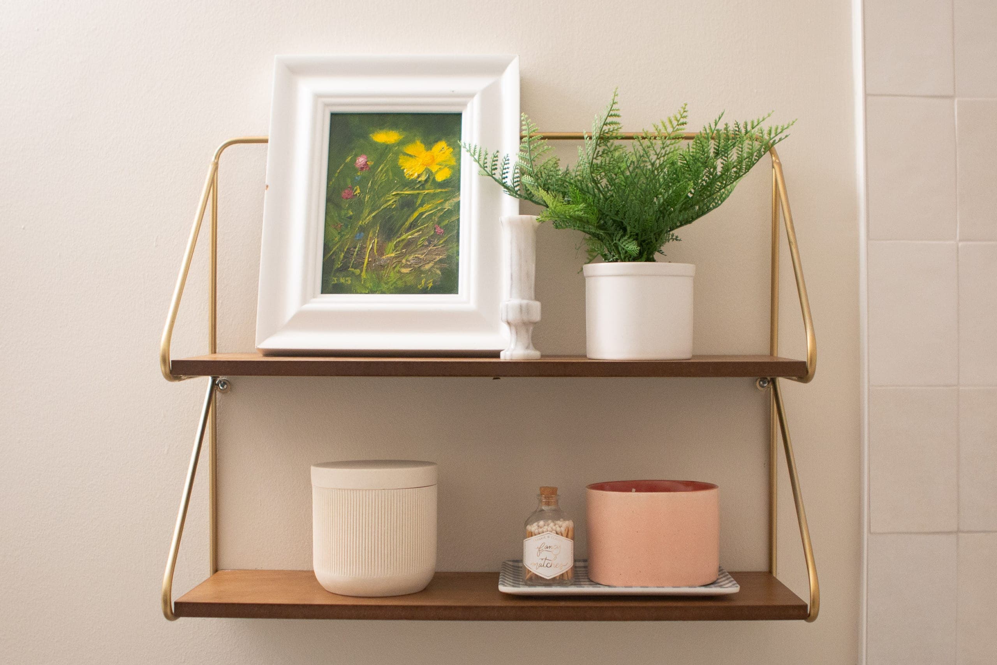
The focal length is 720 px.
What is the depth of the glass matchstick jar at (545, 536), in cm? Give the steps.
Edge pixels: (548, 486), (548, 584)
Real span ≈ 10.2 cm
Span in the image = 584 - 486 = 98 px
Distance from the camera = focal length × real span / span in the image = 720 × 10.2 / 98 = 74.9 cm
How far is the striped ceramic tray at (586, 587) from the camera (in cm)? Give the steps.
Edge pixels: (499, 576), (732, 578)
Real span ≈ 23.5 cm
Span in the image = √((732 - 499)² + (578 - 576)²) = 233 px
Distance from the camera = focal length × real span / span in the image = 720 × 23.5 / 233 = 72.6 cm
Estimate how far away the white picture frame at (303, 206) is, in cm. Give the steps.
Edge pixels: (386, 56), (386, 353)
Real span ≈ 33.4 cm
Span in the image = 353 - 56 = 297 px
Distance from the camera = focal length × real span / span in the image = 720 × 33.4 / 297 = 81.0 cm
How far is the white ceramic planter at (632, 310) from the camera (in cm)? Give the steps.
Edge pixels: (586, 310), (692, 310)
Real span ≈ 10.8 cm
Span in the image = 692 - 586 = 106 px
Distance from the camera = focal length × real span / span in the image = 720 × 10.8 / 106 = 73.4 cm
